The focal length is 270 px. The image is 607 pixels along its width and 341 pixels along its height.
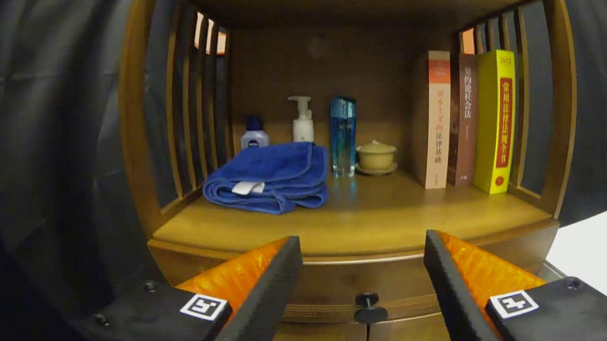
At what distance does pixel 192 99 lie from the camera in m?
0.443

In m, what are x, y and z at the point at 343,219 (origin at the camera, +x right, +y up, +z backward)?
(0.053, -0.079, -0.374)

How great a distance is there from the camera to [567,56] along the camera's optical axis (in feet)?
0.634

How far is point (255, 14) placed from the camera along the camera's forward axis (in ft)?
1.489

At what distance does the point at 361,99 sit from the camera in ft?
1.921

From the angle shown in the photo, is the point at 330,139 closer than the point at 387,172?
No

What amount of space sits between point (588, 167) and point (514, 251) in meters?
1.118

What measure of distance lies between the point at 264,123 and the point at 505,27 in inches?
22.02

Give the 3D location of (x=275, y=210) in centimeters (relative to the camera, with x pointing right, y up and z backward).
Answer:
(-4.3, -6.8, -40.1)

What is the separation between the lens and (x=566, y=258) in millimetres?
322

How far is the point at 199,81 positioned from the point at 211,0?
169 millimetres

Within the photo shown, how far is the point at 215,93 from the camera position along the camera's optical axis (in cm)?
53.3

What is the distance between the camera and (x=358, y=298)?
0.304m

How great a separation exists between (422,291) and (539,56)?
3.414 ft

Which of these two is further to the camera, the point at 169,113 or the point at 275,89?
the point at 275,89

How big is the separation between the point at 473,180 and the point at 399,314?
31.2 cm

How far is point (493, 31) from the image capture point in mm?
373

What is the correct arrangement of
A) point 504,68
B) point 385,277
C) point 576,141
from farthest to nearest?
point 576,141 > point 504,68 > point 385,277

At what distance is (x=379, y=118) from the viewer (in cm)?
59.4

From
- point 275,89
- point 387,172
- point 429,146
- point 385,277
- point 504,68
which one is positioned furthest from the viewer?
point 275,89

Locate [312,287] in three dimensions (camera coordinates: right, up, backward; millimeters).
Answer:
(3, -165, -306)

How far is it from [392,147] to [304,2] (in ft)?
1.239

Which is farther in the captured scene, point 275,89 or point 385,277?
point 275,89
